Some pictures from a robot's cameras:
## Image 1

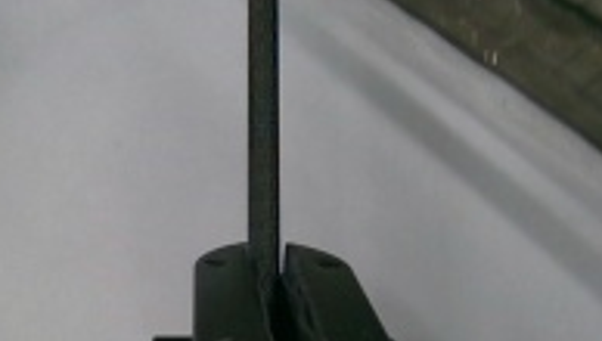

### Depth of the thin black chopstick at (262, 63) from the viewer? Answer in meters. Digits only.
0.105

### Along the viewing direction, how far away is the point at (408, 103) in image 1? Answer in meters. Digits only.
0.189

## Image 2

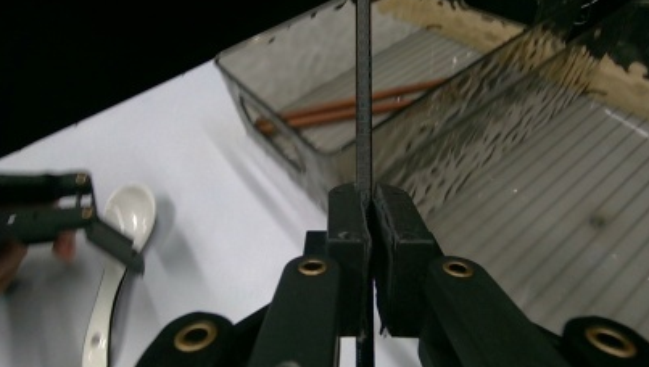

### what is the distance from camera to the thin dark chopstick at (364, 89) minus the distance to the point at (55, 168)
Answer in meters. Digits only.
-0.240

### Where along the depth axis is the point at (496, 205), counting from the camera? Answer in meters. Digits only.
0.240

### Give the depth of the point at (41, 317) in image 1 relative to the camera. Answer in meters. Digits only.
0.157

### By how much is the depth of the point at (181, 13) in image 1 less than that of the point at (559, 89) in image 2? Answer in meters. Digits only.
0.041

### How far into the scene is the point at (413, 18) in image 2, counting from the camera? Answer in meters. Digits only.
0.388

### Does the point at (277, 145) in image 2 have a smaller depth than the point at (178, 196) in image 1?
No

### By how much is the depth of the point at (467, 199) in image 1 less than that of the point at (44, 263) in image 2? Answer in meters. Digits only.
0.102

